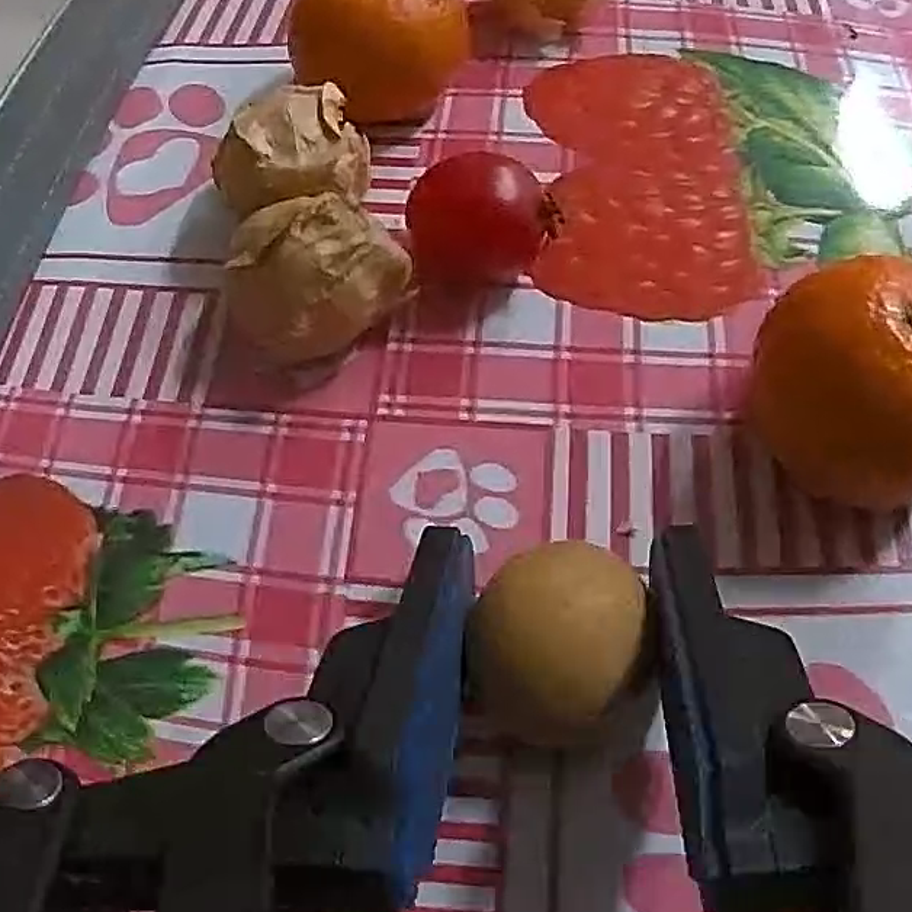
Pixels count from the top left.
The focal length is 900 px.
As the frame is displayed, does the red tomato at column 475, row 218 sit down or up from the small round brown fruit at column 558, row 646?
up

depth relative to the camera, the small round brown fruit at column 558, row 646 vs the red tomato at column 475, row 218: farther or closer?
closer

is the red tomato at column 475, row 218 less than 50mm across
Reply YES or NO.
YES

